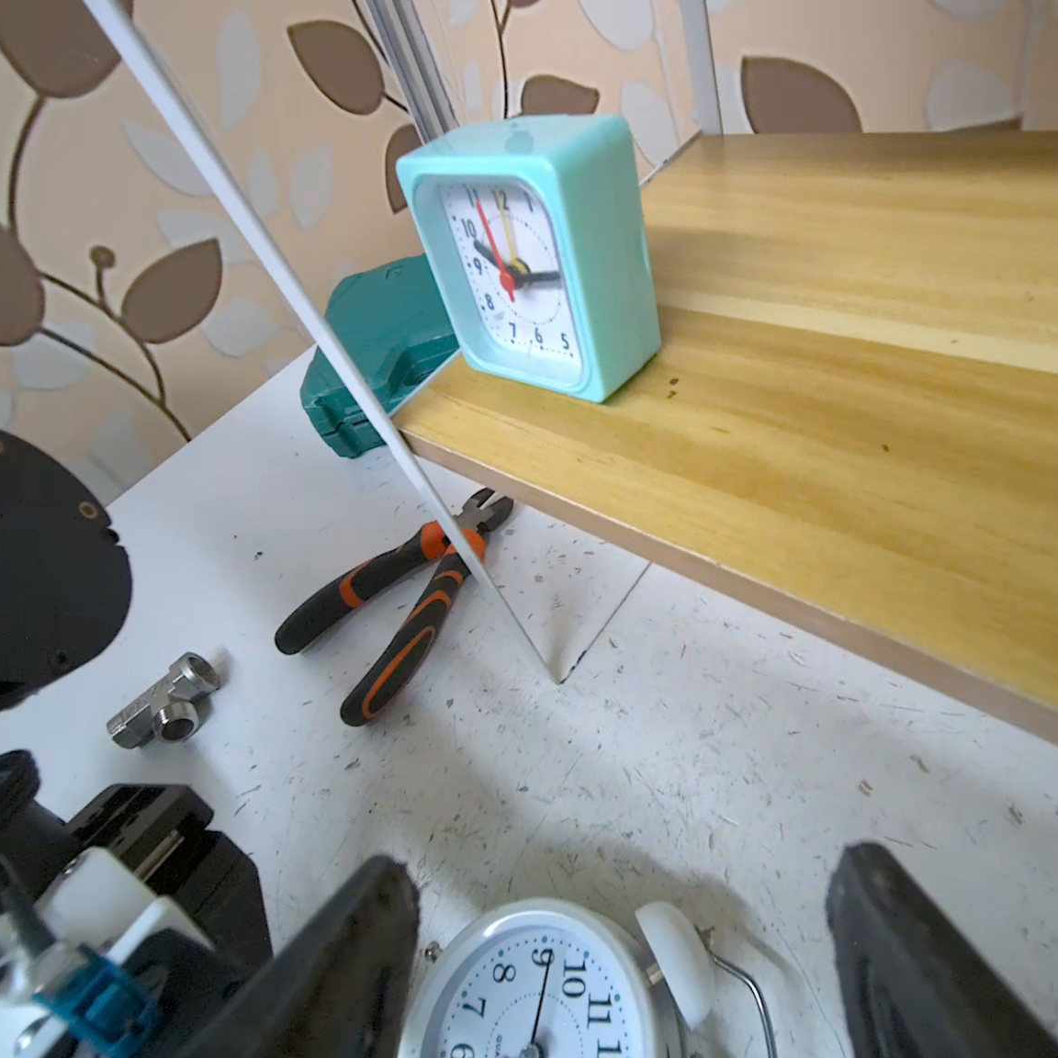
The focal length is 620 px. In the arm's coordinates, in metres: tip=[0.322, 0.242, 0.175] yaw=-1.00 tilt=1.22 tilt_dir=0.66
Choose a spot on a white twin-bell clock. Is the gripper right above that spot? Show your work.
White twin-bell clock: at (536, 1013)
Spot straight below the gripper: (732, 1034)
Offset right in the picture ≈ -0.056 m
Offset up in the picture ≈ 0.002 m
Picture right, in the arm's axes = (cos(yaw), sin(yaw)) = (cos(-1.00), sin(-1.00)) = (0.540, -0.841)
Picture up, in the arm's axes = (-sin(yaw), cos(yaw)) = (0.841, 0.540)
Move = offset right × picture right + offset up × picture up = -0.056 × (0.540, -0.841) + 0.002 × (0.841, 0.540) = (-0.029, 0.048) m
Target = tip + move = (0.322, 0.242) + (-0.029, 0.048) = (0.293, 0.290) m
Distance to move = √((-0.029)² + 0.048²) = 0.056 m
Lined up (within 0.02 m)? 0.056 ≥ 0.02, so no
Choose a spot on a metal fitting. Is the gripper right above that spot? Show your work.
Metal fitting: at (166, 702)
Spot straight below the gripper: (732, 1034)
Offset right in the picture ≈ -0.302 m
Offset up in the picture ≈ 0.146 m
Picture right, in the arm's axes = (cos(yaw), sin(yaw)) = (cos(-1.00), sin(-1.00)) = (0.540, -0.841)
Picture up, in the arm's axes = (-sin(yaw), cos(yaw)) = (0.841, 0.540)
Move = offset right × picture right + offset up × picture up = -0.302 × (0.540, -0.841) + 0.146 × (0.841, 0.540) = (-0.040, 0.333) m
Target = tip + move = (0.322, 0.242) + (-0.040, 0.333) = (0.282, 0.575) m
Distance to move = √((-0.040)² + 0.333²) = 0.335 m
Lined up (within 0.02 m)? 0.335 ≥ 0.02, so no
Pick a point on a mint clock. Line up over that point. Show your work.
Mint clock: at (529, 257)
Spot straight below the gripper: (732, 1034)
Offset right in the picture ≈ -0.015 m
Offset up in the picture ≈ 0.137 m
Picture right, in the arm's axes = (cos(yaw), sin(yaw)) = (cos(-1.00), sin(-1.00)) = (0.540, -0.841)
Picture up, in the arm's axes = (-sin(yaw), cos(yaw)) = (0.841, 0.540)
Move = offset right × picture right + offset up × picture up = -0.015 × (0.540, -0.841) + 0.137 × (0.841, 0.540) = (0.107, 0.087) m
Target = tip + move = (0.322, 0.242) + (0.107, 0.087) = (0.429, 0.329) m
Distance to move = √(0.107² + 0.087²) = 0.138 m
Lined up already (within 0.02 m)? 0.138 ≥ 0.02, so no
